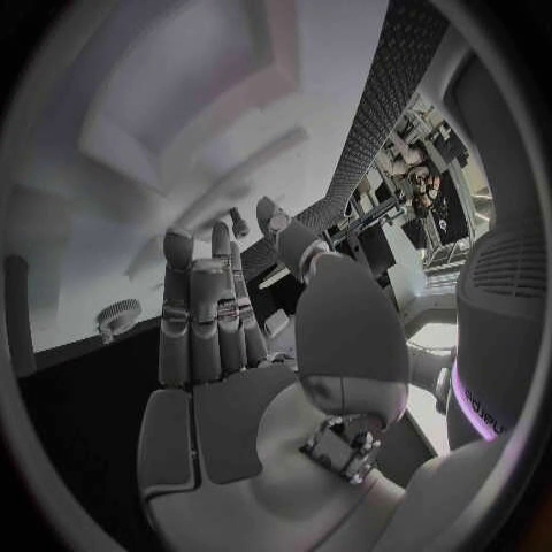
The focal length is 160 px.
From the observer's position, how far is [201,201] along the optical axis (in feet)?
0.313

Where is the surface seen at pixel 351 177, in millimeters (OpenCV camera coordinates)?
(138, -138, 230)

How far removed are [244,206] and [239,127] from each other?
0.207ft

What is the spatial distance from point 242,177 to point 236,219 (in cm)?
2.9

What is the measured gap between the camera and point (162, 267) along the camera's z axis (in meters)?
0.136

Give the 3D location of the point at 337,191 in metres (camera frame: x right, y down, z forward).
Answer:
(0.122, -0.127, 0.259)

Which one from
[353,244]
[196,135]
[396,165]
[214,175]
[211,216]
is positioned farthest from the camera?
[396,165]

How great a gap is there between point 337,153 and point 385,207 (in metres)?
1.159

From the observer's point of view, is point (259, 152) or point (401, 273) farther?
point (401, 273)

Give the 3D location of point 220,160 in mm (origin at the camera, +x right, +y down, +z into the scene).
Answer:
(-30, -53, 77)

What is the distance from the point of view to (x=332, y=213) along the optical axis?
392mm

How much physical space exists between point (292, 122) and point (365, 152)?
158mm

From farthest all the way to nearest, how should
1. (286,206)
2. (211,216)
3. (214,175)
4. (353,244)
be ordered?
(353,244)
(286,206)
(211,216)
(214,175)

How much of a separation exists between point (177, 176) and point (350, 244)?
1186 mm

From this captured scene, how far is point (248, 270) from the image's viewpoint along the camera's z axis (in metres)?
0.453

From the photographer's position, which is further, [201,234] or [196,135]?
[201,234]

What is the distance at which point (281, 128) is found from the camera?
0.253ft

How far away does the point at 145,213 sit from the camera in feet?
0.234

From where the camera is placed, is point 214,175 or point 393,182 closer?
point 214,175

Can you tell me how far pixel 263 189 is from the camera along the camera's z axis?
0.388ft

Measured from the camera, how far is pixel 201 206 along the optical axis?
0.097 meters

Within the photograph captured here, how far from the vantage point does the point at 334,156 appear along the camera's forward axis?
0.452 feet

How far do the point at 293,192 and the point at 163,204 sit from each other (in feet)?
0.420
